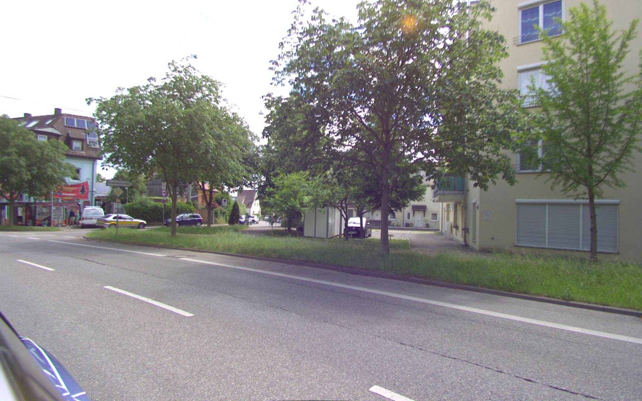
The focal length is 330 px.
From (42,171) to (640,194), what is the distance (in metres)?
38.6

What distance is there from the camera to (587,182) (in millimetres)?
11209

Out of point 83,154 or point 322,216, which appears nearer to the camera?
point 322,216

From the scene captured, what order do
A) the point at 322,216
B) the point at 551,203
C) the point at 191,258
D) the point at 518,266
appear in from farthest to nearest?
1. the point at 322,216
2. the point at 551,203
3. the point at 191,258
4. the point at 518,266

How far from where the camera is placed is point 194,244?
14191 millimetres

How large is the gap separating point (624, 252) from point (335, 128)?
40.3 ft

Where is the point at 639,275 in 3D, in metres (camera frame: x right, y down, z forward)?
(6.72, 1.53, 6.93)

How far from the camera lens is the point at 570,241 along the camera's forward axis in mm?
13996

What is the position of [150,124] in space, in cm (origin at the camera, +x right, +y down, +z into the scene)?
(-708, -309, 1424)

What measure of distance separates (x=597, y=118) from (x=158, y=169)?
21406mm

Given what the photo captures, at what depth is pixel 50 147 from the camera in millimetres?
30367

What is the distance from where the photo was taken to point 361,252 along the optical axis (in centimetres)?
1191

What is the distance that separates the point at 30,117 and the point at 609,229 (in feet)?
188

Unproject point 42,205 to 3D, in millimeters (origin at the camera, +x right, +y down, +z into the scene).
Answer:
(-27426, 556, 33478)

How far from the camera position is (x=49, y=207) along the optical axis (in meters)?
34.0

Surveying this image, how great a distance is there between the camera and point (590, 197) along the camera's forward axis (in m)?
11.2

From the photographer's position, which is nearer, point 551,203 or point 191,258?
point 191,258

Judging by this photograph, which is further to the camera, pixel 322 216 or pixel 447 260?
pixel 322 216

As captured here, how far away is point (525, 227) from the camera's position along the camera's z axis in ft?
49.1

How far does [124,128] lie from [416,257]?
13.7 metres

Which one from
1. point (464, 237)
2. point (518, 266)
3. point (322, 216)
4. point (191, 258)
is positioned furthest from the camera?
point (322, 216)

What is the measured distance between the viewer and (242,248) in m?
12.4

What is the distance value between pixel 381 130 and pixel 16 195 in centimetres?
3318
